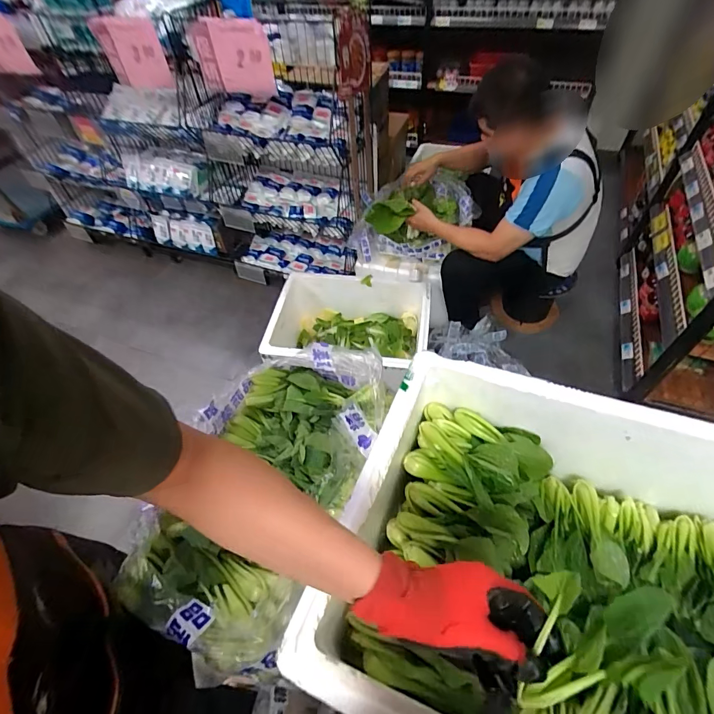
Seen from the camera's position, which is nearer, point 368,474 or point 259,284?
point 368,474

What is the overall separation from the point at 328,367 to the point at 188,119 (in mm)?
1361

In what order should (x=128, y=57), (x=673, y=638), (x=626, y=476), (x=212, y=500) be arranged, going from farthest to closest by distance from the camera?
(x=128, y=57), (x=626, y=476), (x=673, y=638), (x=212, y=500)

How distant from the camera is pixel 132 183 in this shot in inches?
77.33

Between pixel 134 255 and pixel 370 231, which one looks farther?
pixel 134 255

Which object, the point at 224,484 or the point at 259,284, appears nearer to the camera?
the point at 224,484

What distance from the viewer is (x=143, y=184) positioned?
193.5 cm

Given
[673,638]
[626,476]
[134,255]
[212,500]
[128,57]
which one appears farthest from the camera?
[134,255]

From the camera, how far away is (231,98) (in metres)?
1.60

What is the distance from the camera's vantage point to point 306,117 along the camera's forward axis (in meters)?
1.53

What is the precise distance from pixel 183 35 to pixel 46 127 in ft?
3.87

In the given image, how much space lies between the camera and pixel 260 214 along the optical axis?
172.4cm

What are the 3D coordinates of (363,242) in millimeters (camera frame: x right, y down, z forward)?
(30, -499, 1706)

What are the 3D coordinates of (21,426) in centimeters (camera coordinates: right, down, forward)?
(-18.0, 3.7, 21.0)

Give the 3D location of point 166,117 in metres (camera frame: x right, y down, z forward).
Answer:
(-0.876, -1.102, 1.795)

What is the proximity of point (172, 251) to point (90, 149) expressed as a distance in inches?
26.35

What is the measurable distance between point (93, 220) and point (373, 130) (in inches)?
72.45

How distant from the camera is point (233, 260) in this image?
2.01 meters

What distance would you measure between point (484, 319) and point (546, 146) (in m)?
1.26

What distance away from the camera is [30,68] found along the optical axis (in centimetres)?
185.5

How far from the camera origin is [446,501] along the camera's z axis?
568 millimetres

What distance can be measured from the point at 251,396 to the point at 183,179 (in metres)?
1.57

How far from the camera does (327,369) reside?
77.5cm
